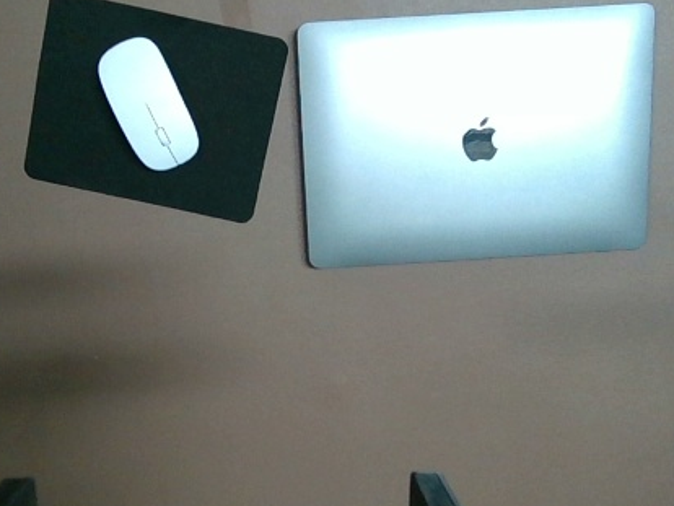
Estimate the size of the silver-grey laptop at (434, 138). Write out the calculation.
Physical span: about 30.2 cm
Opposite edges: (303, 146), (649, 126)
Apparent span = sqrt((649 - 303)^2 + (146 - 126)^2) = 347 px
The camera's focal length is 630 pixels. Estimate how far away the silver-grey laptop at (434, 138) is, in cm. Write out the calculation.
Depth = focal length * physical span / apparent span = 630 * 30.2 / 347 = 54.8 cm
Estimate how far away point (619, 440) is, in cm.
60.1
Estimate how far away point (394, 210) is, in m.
0.555
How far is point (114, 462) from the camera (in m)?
0.603
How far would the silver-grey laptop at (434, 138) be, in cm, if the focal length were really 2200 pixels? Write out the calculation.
Depth = focal length * physical span / apparent span = 2200 * 30.2 / 347 = 191.5 cm
